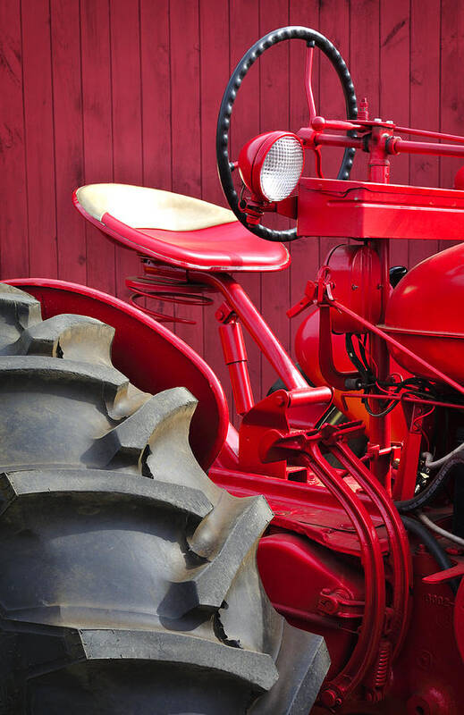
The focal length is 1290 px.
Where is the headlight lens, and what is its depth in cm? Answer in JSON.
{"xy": [282, 168], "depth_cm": 227.9}
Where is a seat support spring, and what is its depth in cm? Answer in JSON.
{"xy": [166, 296], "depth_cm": 284.7}
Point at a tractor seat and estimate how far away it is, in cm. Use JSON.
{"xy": [178, 229], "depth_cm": 289.4}
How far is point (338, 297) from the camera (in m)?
2.33
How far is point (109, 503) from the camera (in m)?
1.79
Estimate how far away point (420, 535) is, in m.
2.24
